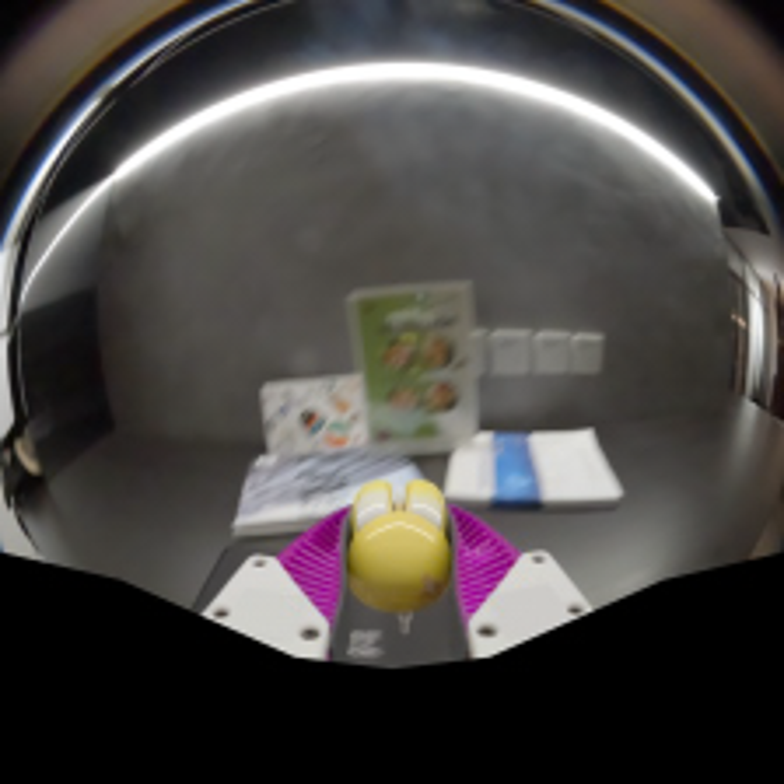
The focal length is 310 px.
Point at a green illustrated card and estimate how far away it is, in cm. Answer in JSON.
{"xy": [411, 344], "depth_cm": 53.8}
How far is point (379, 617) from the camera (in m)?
0.25
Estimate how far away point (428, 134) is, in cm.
48.2
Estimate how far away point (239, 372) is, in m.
0.63
